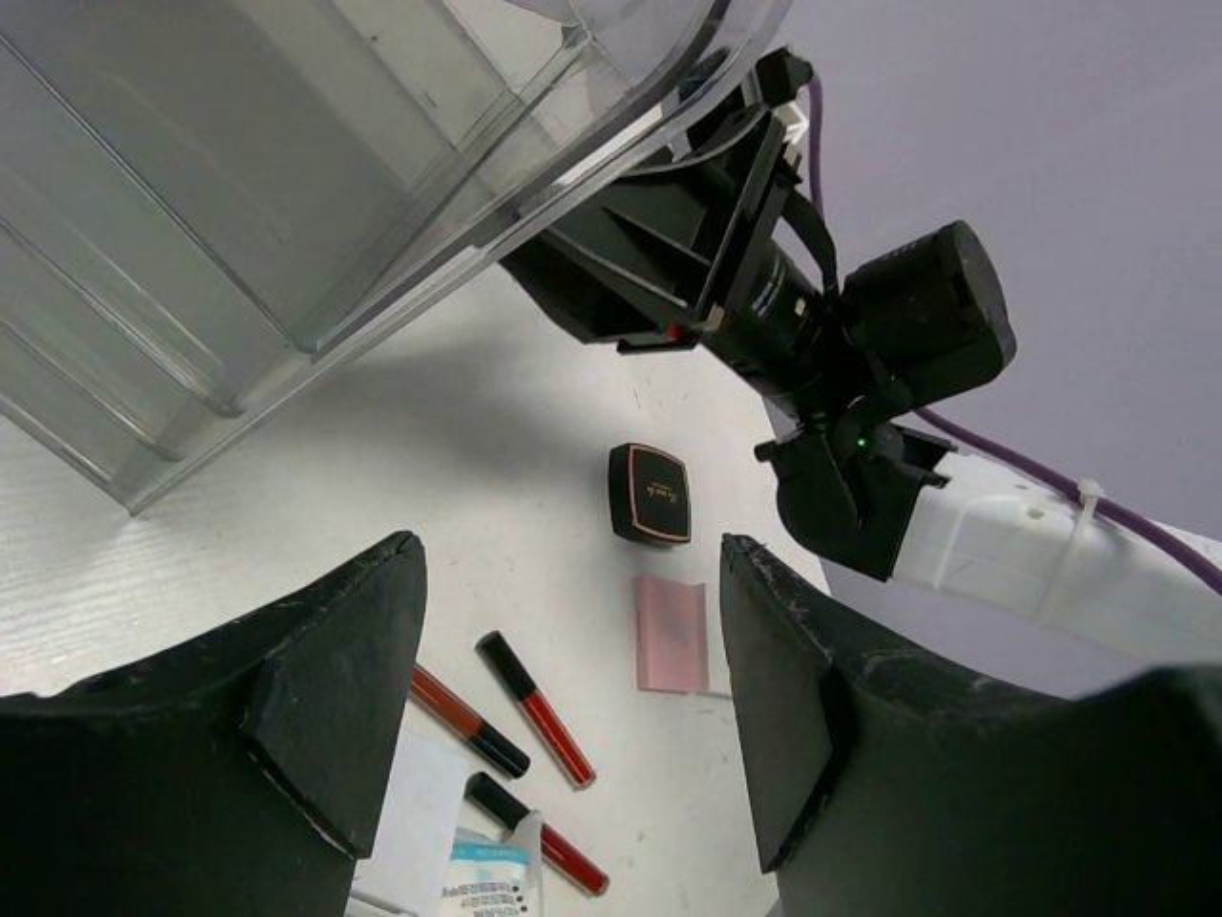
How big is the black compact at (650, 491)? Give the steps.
True size ≈ 6.8 cm
Endpoints: (650, 447), (650, 543)
Size in the image = 543 - 447 = 96 px
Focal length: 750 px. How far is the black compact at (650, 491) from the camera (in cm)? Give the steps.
Distance = focal length · true size / size in the image = 750 · 6.8 / 96 = 53.1 cm
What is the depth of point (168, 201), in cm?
17.5
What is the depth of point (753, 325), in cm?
32.8
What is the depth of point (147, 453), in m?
0.26
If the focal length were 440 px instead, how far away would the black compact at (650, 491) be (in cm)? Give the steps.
Distance = focal length · true size / size in the image = 440 · 6.8 / 96 = 31.2 cm
